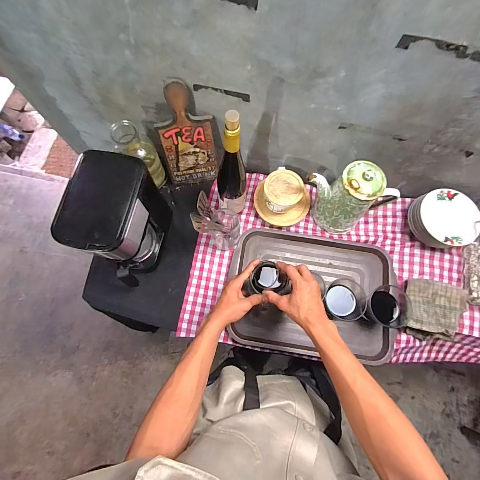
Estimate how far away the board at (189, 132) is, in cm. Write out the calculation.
Edge pixels: (176, 78), (192, 184)
Actual size ~ 27.3 cm
Size in the image = sqrt((192 - 176)**2 + (184 - 78)**2) = 107 px
Focal length ~ 270 px
Depth = focal length * actual size / size in the image = 270 * 27.3 / 107 = 68.9 cm
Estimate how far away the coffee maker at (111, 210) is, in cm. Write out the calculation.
Edge pixels: (138, 158), (94, 254)
Actual size ~ 24.3 cm
Size in the image = sqrt((138 - 94)**2 + (254 - 158)**2) = 106 px
Depth = focal length * actual size / size in the image = 270 * 24.3 / 106 = 61.9 cm
